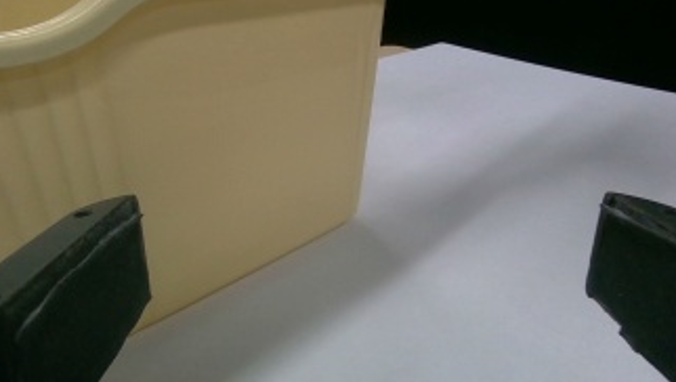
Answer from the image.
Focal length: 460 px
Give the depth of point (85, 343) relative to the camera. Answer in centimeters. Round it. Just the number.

7

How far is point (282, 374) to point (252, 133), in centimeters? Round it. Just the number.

11

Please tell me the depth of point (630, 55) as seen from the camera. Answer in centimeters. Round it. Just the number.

75

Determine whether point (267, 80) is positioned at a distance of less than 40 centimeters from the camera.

yes

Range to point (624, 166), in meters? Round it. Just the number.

0.39

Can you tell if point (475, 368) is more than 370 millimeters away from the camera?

no

